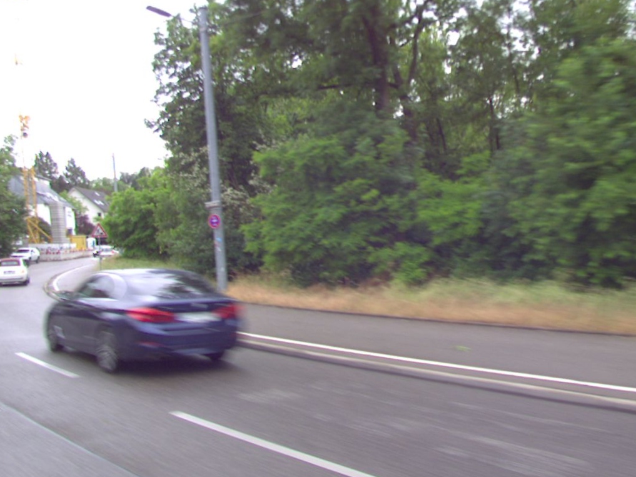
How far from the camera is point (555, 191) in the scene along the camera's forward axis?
15399mm

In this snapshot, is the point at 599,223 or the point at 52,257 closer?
the point at 599,223

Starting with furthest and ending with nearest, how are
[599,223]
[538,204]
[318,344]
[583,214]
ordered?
1. [538,204]
2. [599,223]
3. [583,214]
4. [318,344]

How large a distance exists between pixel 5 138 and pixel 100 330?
68559 millimetres

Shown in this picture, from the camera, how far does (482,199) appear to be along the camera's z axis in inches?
779

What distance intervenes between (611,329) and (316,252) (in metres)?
11.5

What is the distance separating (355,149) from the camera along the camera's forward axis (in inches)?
767

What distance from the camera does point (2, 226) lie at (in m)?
65.2

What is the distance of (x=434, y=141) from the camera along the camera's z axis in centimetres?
3711

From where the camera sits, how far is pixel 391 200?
1901 centimetres

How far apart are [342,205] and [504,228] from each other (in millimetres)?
5386

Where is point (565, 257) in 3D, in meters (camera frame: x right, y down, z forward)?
(5.38, 0.40, 13.24)

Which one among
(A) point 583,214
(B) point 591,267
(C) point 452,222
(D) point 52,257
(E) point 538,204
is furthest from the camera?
(D) point 52,257

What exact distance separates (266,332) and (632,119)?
10323 mm

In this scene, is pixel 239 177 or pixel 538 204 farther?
pixel 239 177

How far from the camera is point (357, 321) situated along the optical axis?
12.9m

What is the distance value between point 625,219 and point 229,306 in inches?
350

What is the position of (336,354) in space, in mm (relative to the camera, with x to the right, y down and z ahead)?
(303, 1807, 9882)

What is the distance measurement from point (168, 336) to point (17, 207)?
6835 cm

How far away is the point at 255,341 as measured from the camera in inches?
310

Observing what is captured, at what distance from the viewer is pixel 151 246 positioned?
1677 inches

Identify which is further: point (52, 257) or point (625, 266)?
point (52, 257)

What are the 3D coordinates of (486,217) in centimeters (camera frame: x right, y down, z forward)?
(462, -56, 1686)
